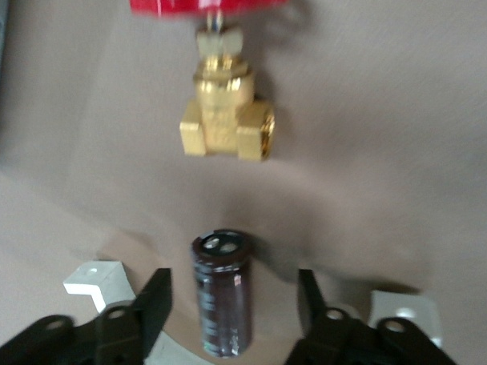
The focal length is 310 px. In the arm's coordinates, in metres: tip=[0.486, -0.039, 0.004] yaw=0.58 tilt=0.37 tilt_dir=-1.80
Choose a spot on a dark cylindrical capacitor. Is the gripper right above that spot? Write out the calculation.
Dark cylindrical capacitor: at (221, 252)
Going straight down, the gripper lands at: (233, 293)
Error right in the picture ≈ -0.002 m
Error up in the picture ≈ 0.029 m
Picture right, in the arm's axes = (cos(yaw), sin(yaw)) = (cos(0.58), sin(0.58)) = (0.836, 0.548)
Picture up, in the arm's axes = (-sin(yaw), cos(yaw)) = (-0.548, 0.836)
Move = error right × picture right + error up × picture up = -0.002 × (0.836, 0.548) + 0.029 × (-0.548, 0.836) = (-0.018, 0.023) m
Target = tip + move = (0.486, -0.039) + (-0.018, 0.023) = (0.468, -0.016) m
Length of the move = √((-0.018)² + 0.023²) = 0.029 m
Lined up (within 0.02 m)? 0.029 ≥ 0.02, so no
